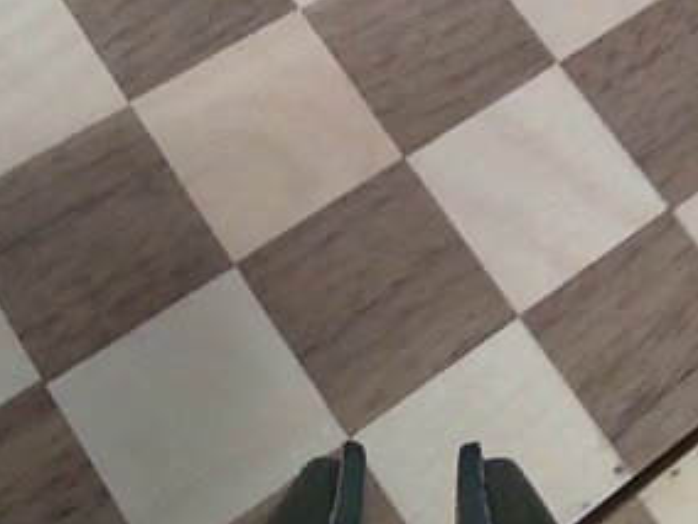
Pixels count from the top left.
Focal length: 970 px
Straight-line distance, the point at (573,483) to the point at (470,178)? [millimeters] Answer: 47
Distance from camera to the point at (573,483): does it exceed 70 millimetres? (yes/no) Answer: Yes
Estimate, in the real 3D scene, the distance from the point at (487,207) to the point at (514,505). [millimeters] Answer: 74
